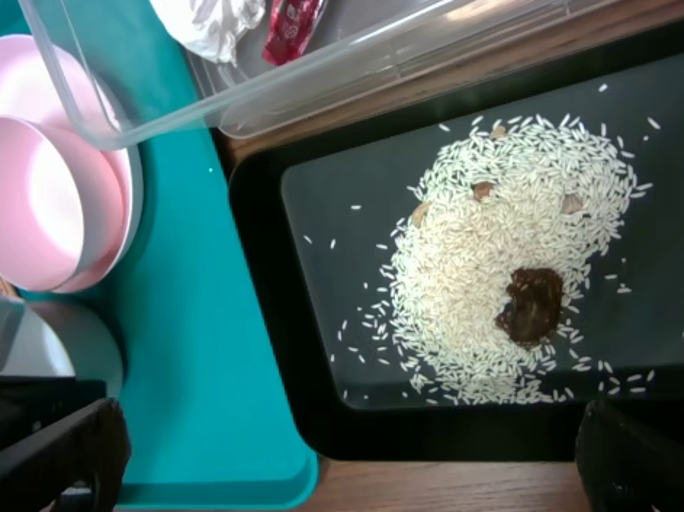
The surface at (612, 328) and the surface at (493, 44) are 6.3 in apart.
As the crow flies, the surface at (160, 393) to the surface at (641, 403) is 13.4 in.
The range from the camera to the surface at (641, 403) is 9.7 in.
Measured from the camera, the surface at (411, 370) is 11.6 in away.
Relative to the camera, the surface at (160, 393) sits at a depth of 15.3 in.
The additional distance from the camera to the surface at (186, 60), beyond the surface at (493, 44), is 2.3 in.
